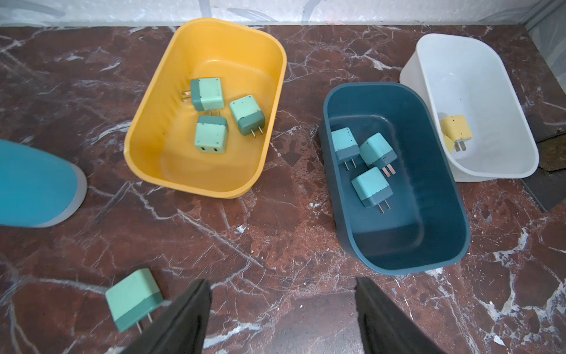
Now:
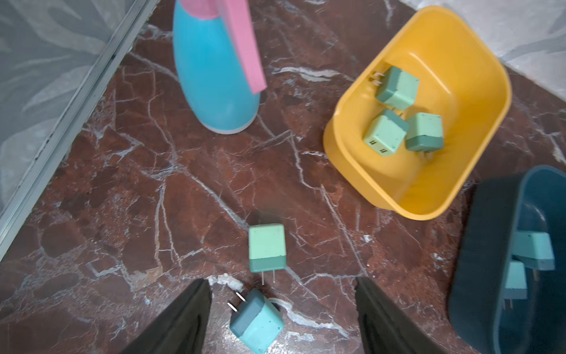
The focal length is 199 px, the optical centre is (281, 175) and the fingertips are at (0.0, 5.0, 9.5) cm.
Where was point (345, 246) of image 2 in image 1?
[223, 248]
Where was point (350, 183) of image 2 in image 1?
[199, 194]
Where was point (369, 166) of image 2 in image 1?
[219, 166]
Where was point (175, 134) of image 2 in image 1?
[8, 251]
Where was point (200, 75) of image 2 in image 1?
out of view
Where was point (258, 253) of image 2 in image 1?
[120, 310]
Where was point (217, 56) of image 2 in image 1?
out of view
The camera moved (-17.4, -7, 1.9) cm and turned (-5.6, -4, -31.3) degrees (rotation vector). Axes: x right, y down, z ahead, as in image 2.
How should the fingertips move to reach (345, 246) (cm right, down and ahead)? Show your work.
Match in image 1: (223, 248)
Lens distortion: small
Corrected for the turn = (223, 248) rotated by (5.6, 4, 31.3) degrees = (215, 191)
Parallax in x = 215 - 345 = -130 px
Pixels from centre = 215 - 281 = -66 px
Depth = (focal length * move right - pixels from centre * move ahead) / parallax = (199 * (-17.4) - (-66) * 1.9) / (-130) = (-3462.6 - (-125.4)) / (-130) = -3337.2 / (-130) = 25.7 cm
Right of the camera ≈ 8.3 cm
Down from the camera ≈ 8.6 cm
Offset = (right, down, depth) - fingertips = (8.3, 8.6, 25.7) - (0.0, 5.0, 9.5) = (8.3, 3.6, 16.2) cm
Between the fingers? no
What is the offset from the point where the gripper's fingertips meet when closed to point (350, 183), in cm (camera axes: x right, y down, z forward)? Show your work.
Match in image 1: (199, 194)
Lens distortion: small
Corrected for the turn = (199, 194) rotated by (5.6, 4, 31.3) degrees = (221, 134)
Parallax in x = 221 - 350 = -129 px
Pixels from centre = 221 - 281 = -60 px
Depth = (focal length * move right - pixels from centre * move ahead) / parallax = (199 * (-17.4) - (-60) * 1.9) / (-129) = (-3462.6 - (-114)) / (-129) = -3348.6 / (-129) = 26.0 cm
Right of the camera = (x - centre x) * depth / focal length = (350 - 281) * 26.0 / 199 = 9.0 cm
Down from the camera = (y - centre y) * depth / focal length = (183 - 175) * 26.0 / 199 = 1.0 cm
Offset = (right, down, depth) - fingertips = (9.0, 1.0, 26.0) - (0.0, 5.0, 9.5) = (9.0, -4.0, 16.5) cm
Between the fingers? no
